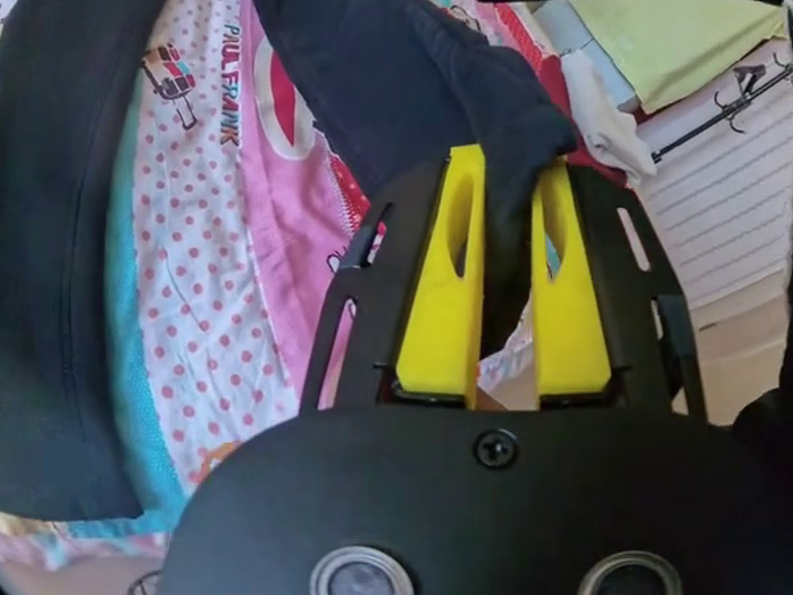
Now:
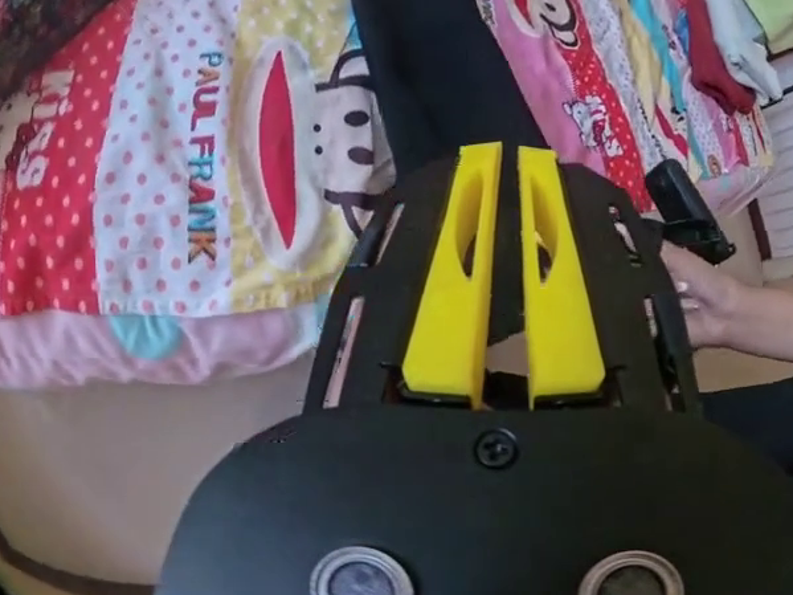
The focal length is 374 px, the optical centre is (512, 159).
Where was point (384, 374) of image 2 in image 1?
on the gripper
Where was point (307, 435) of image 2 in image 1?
on the gripper
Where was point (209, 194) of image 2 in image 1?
out of view
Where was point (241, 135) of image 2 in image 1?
out of view
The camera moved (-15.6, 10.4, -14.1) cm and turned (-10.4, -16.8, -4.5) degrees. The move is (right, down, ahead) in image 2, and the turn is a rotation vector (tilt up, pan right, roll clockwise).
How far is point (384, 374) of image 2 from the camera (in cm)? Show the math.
In image 1: it moves with the camera, so can't triangulate
Depth ≈ 6.1 cm
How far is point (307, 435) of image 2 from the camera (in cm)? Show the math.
In image 1: it moves with the camera, so can't triangulate
Depth ≈ 4.5 cm
